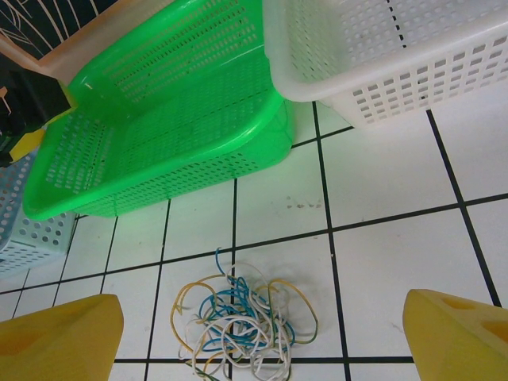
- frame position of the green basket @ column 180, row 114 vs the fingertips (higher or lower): higher
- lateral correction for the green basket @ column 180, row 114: left
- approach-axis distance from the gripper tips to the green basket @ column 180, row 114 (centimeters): 39
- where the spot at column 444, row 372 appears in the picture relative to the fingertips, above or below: below
